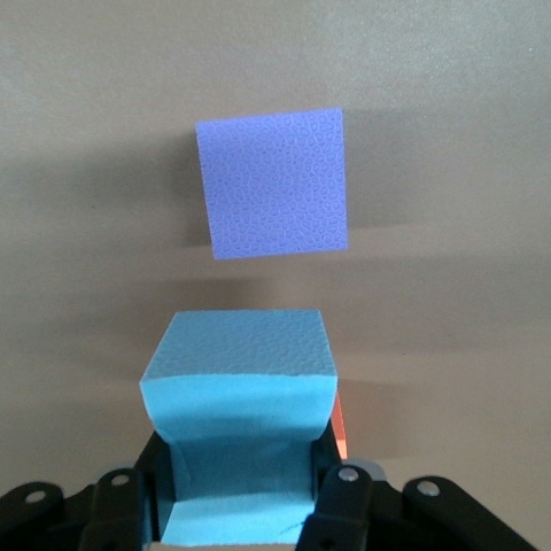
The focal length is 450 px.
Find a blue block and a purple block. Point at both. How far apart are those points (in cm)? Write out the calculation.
Blue block: at (238, 385), depth ≈ 12.5 cm
Purple block: at (270, 167), depth ≈ 18.5 cm
Offset in the image plane ≈ 7.7 cm
Depth offset = 18.5 - 12.5 = 6.0 cm
Straight-line distance = √(offset in the image plane² + depth offset²) = √(7.7² + 6.0²) = 9.8 cm
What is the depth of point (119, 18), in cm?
21.9
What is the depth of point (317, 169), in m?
0.184
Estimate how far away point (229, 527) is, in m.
0.138
